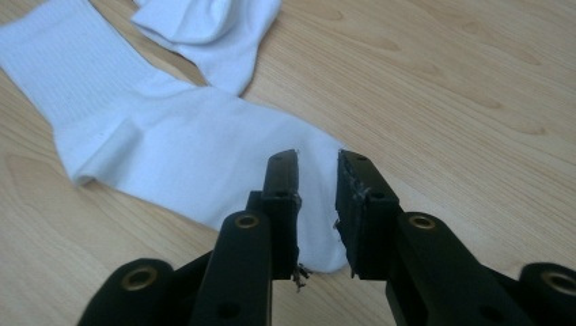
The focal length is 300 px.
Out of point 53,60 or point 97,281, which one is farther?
point 53,60

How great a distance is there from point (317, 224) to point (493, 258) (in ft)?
0.352

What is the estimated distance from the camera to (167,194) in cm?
17.3

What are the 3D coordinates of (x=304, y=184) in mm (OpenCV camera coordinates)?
(10, 13, 177)

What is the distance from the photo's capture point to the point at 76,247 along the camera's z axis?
0.159m

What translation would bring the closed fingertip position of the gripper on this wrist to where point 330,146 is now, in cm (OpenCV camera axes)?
(1.9, -1.7, 7.7)

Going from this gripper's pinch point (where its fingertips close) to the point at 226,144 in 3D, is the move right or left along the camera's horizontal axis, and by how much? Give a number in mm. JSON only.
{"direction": "left", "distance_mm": 47}

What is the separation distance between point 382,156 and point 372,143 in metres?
0.011

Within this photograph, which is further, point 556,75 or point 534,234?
point 556,75

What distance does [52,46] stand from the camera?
7.95 inches

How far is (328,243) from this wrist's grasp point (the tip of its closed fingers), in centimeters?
6.7

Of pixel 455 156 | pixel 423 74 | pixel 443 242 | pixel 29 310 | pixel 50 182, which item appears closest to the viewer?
pixel 443 242

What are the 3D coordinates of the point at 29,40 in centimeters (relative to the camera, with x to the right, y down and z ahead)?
(-17.8, -8.4, 20.2)

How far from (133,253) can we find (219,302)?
135 mm

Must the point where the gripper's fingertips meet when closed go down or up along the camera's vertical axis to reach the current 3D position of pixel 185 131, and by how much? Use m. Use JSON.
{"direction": "up", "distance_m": 0.027}

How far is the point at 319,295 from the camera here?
6.25 inches

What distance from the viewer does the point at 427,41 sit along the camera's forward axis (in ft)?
0.758

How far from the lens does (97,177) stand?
0.558ft

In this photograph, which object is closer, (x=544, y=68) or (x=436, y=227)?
(x=436, y=227)

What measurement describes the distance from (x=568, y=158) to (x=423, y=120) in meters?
0.103

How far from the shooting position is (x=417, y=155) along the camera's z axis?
194 mm

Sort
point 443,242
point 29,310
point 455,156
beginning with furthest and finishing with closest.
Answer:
1. point 455,156
2. point 29,310
3. point 443,242

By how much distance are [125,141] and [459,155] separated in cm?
21.5

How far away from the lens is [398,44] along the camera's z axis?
0.747 ft

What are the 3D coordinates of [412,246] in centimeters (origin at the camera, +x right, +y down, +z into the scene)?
(2.7, 1.8, 6.3)

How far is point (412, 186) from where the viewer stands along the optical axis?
18.6cm
